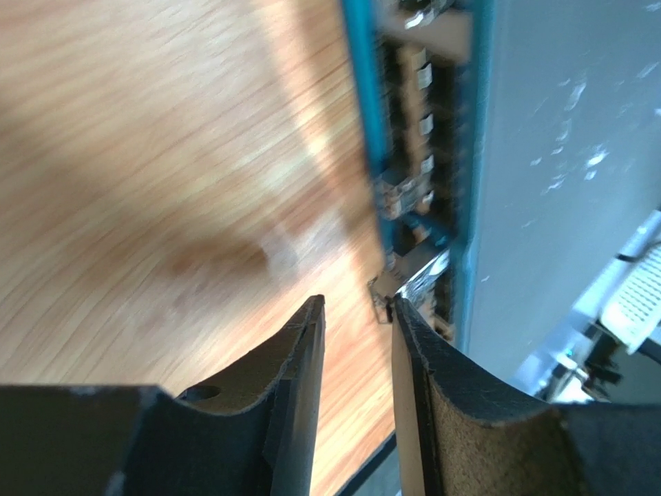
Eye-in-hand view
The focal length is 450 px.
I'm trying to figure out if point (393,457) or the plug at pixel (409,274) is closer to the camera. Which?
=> the plug at pixel (409,274)
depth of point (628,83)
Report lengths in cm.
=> ~15.3 cm
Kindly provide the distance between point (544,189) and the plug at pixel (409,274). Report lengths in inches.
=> ~2.2 in
